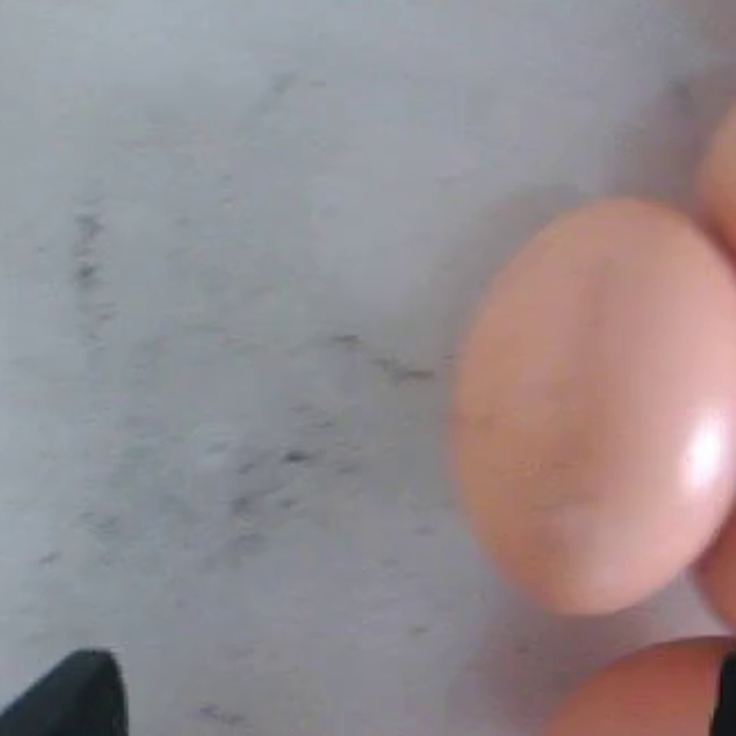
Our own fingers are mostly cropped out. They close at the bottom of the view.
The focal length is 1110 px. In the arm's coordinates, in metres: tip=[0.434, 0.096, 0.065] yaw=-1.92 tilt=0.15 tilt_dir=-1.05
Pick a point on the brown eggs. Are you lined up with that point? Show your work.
Brown eggs: at (608, 404)
Going straight down, the gripper lands at: (385, 534)
Gap right in the picture: about 0.023 m
Gap up in the picture: about 0.032 m
Picture right, in the arm's axes = (cos(yaw), sin(yaw)) = (cos(-1.92), sin(-1.92)) = (-0.342, -0.940)
Picture up, in the arm's axes = (-sin(yaw), cos(yaw)) = (0.940, -0.342)
Move = gap right * picture right + gap up * picture up = 0.023 * (-0.342, -0.940) + 0.032 * (0.940, -0.342) = (0.022, -0.033) m
Goal = tip + move = (0.434, 0.096) + (0.022, -0.033) = (0.456, 0.063) m
Length of the move = sqrt(0.022^2 + (-0.033)^2) = 0.040 m
Lined up (within 0.02 m)? 0.040 >= 0.02, so no
